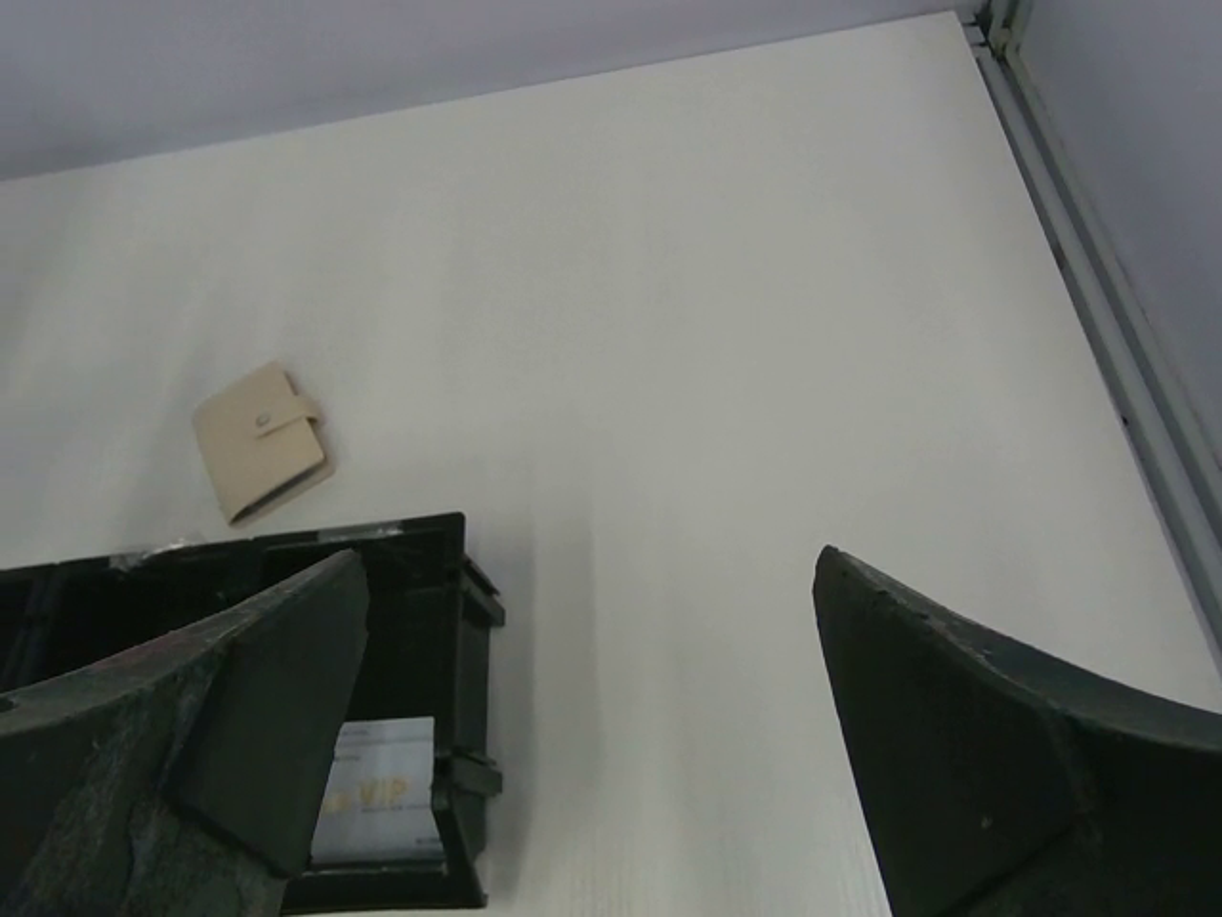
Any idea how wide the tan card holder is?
8.4 cm
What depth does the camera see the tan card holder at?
The camera is 50.7 cm from the tan card holder.
